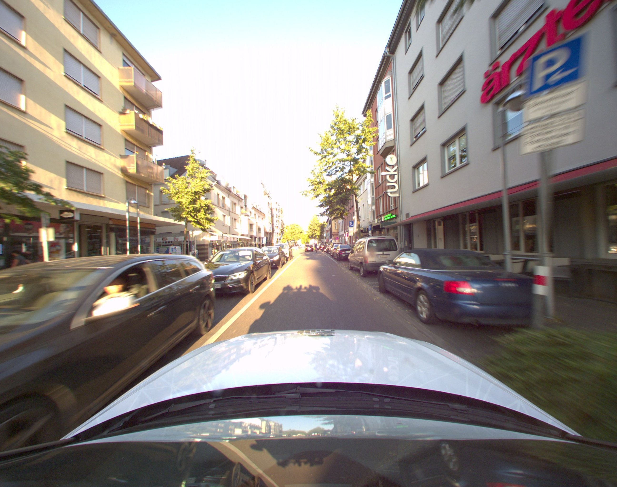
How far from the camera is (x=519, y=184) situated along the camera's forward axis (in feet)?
23.5

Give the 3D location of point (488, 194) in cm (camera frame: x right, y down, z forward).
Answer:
(646, -172, 852)

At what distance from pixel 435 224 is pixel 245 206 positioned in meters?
41.8

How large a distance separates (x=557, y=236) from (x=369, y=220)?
18.8 metres

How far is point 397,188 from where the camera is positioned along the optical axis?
1718 cm

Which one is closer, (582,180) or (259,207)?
(582,180)

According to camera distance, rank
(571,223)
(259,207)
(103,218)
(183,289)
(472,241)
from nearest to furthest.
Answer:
(183,289)
(571,223)
(472,241)
(103,218)
(259,207)

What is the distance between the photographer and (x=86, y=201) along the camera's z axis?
13554mm

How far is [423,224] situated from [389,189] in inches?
256

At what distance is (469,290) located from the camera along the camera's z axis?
3594 mm

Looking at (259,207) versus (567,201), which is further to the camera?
(259,207)

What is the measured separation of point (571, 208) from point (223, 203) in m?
36.4

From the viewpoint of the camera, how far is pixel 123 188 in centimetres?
1630

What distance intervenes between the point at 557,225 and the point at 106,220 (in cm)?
2115

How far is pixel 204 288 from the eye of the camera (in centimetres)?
406

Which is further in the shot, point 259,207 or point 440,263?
point 259,207

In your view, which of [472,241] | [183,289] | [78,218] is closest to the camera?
[183,289]

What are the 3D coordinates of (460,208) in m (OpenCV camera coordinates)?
(4.68, -1.04, 7.29)

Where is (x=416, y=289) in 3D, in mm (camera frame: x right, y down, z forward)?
(2132, 976, 4759)

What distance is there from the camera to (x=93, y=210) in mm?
12005

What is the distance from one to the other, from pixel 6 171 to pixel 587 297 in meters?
15.7

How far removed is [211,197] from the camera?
3137 cm

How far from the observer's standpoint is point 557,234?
20.6ft
